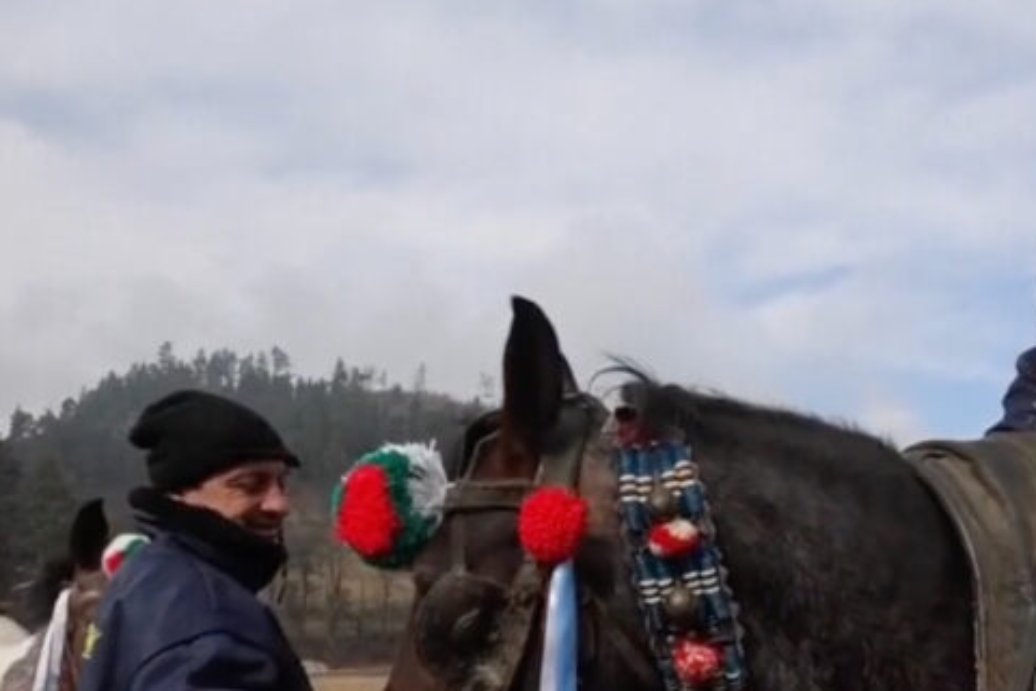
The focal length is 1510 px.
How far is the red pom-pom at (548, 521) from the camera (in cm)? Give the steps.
Endpoints: (552, 485), (552, 567)
Real size ≈ 14.3 cm
Size in pixels = 567 − 485 = 82 px
Depth = focal length × real size ÷ size in pixels = 1510 × 14.3 ÷ 82 = 263.3 cm
